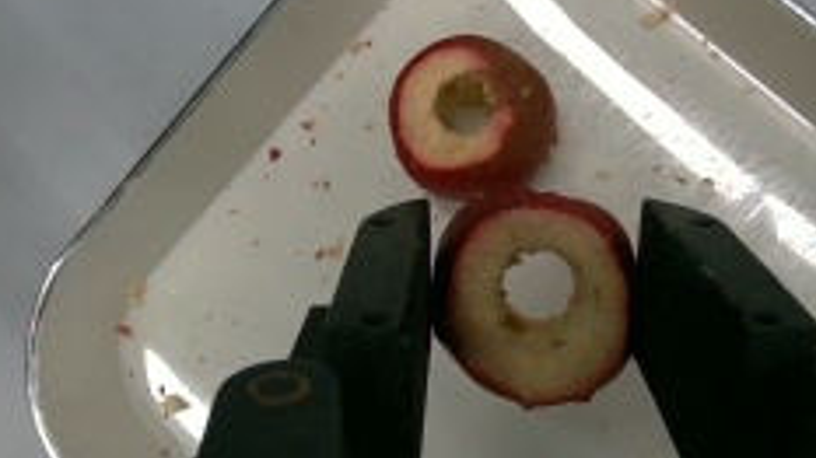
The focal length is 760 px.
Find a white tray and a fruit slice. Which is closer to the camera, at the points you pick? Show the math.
White tray: at (733, 113), depth ≈ 13.3 cm
Fruit slice: at (544, 358), depth ≈ 8.6 cm
Depths: 8.6 < 13.3
Answer: fruit slice
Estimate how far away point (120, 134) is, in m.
0.171
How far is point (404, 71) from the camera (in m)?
0.132
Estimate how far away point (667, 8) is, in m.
0.138
